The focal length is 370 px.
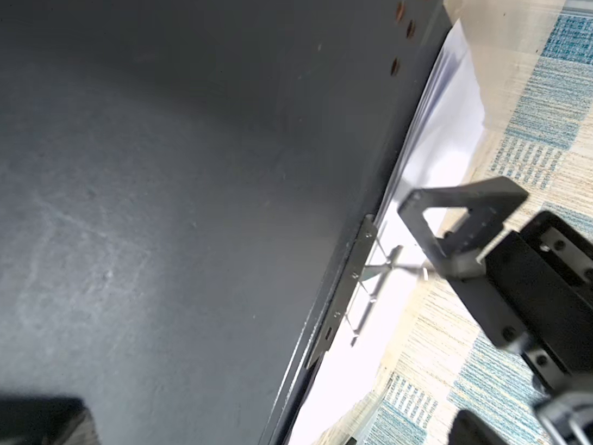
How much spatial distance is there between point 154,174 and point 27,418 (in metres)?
0.057

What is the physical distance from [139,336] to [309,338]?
130mm

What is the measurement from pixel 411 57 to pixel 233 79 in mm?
113

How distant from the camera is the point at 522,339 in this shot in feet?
0.670

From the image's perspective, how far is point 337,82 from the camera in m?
0.122

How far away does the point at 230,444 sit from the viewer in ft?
0.590

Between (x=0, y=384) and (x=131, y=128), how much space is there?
0.054 meters

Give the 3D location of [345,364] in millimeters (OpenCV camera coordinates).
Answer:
(41, 114, 318)

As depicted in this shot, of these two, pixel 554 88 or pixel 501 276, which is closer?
pixel 501 276

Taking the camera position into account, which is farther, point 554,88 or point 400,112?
point 554,88

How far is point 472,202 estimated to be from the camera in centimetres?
20.3

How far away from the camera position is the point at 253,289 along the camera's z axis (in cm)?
13.2

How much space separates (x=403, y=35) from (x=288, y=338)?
13.9 cm

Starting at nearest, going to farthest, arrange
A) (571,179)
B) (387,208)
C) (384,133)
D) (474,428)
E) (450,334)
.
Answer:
1. (474,428)
2. (384,133)
3. (387,208)
4. (571,179)
5. (450,334)

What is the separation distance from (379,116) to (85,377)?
5.56 inches

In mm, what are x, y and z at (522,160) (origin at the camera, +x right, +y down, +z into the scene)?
(405, -106, 681)

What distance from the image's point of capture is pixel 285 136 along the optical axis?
0.110 meters

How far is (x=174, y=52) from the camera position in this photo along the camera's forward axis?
71 mm

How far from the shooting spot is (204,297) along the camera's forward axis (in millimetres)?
110

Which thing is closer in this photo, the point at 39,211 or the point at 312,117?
the point at 39,211

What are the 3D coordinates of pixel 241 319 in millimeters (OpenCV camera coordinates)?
(-21, 33, 135)

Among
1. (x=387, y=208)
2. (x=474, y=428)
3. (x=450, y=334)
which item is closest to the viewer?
(x=474, y=428)

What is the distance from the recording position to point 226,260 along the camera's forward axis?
0.369ft
